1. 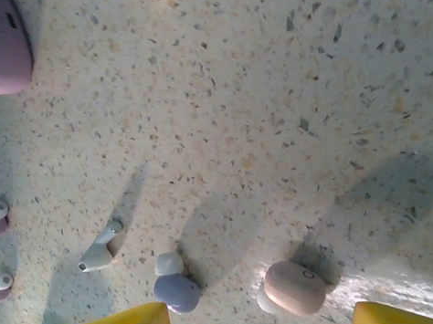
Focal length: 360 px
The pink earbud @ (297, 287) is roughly 0.6 in across.
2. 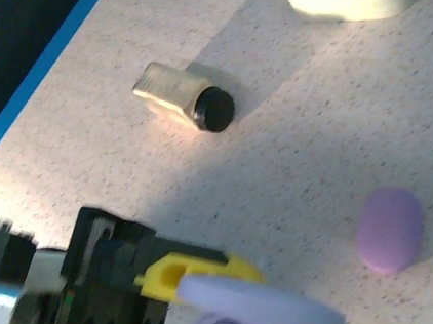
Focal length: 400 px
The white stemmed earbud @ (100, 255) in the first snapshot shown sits 7.2 in from the camera.
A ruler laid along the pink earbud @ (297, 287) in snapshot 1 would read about 0.9 in.
